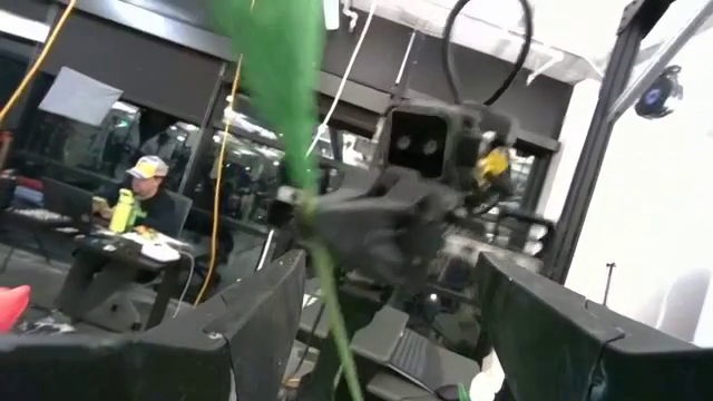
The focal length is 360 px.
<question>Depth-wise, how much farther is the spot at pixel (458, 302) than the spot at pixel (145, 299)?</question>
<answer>Close to 1.00 metres.</answer>
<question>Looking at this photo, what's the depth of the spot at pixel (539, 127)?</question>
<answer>3.43 metres, roughly.</answer>
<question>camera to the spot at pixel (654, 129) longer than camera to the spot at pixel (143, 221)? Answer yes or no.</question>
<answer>Yes.</answer>
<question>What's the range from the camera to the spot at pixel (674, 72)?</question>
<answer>That's 2.61 metres.</answer>
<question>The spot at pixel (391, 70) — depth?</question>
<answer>Estimated at 3.35 metres.</answer>
